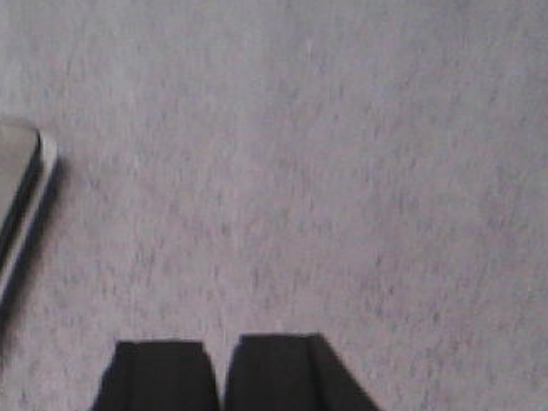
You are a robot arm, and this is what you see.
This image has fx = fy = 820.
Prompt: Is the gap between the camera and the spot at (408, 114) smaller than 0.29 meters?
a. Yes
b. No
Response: b

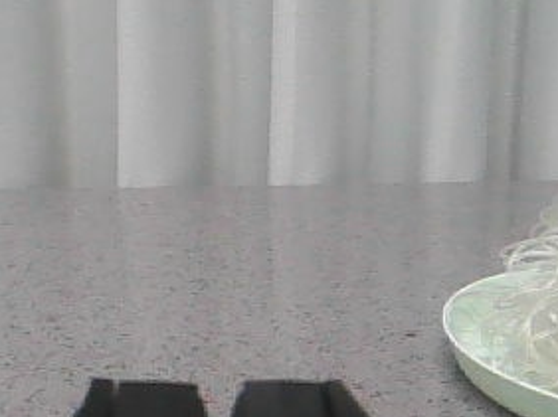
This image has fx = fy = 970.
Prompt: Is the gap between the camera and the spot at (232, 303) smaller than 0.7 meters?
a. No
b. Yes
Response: b

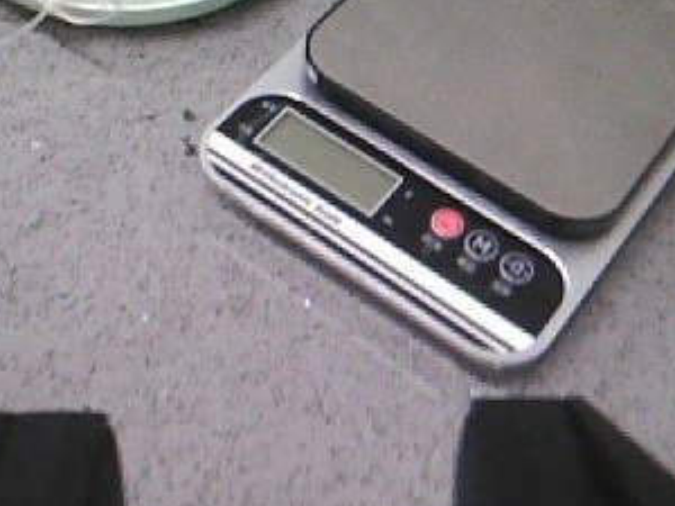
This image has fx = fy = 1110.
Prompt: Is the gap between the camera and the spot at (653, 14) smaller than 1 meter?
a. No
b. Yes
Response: b

